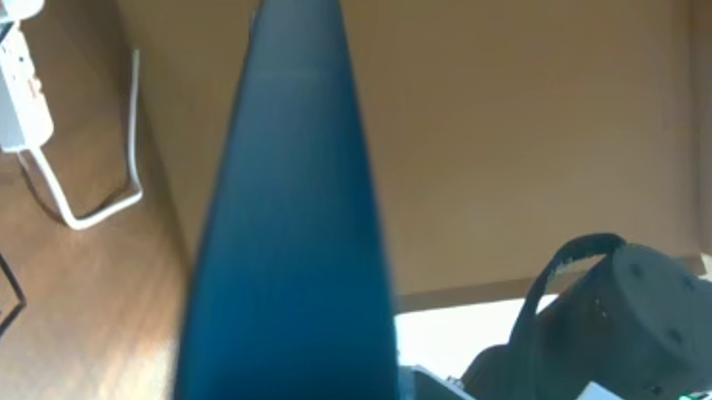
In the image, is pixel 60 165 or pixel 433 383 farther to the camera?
pixel 60 165

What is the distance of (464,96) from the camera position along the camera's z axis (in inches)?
34.66

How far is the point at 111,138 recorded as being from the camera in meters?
0.73

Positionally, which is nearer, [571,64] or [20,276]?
[20,276]

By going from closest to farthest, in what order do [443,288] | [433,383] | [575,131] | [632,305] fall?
1. [433,383]
2. [632,305]
3. [575,131]
4. [443,288]

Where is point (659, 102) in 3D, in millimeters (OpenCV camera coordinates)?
(417, -136, 890)

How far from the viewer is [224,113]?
0.89 metres

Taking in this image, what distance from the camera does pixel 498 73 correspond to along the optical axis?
871 millimetres

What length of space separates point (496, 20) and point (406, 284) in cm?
40.8

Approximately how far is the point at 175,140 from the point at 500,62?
1.568 feet

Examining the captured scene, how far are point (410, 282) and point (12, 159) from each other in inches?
24.42

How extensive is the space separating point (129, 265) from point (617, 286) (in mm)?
615

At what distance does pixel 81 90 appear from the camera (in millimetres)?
664

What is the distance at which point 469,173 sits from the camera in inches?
36.06

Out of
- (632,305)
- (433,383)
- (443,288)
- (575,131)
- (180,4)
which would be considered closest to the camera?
(433,383)

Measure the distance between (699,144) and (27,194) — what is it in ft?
2.83

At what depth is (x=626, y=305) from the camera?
22.0 cm

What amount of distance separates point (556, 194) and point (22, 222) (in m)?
0.71

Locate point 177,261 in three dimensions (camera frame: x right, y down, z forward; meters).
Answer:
(-0.269, 0.091, 0.914)

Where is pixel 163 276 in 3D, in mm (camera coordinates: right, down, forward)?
(-264, 104, 833)

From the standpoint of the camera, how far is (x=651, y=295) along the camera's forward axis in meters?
0.23

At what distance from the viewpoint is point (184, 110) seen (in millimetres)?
888

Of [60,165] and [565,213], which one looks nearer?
[60,165]
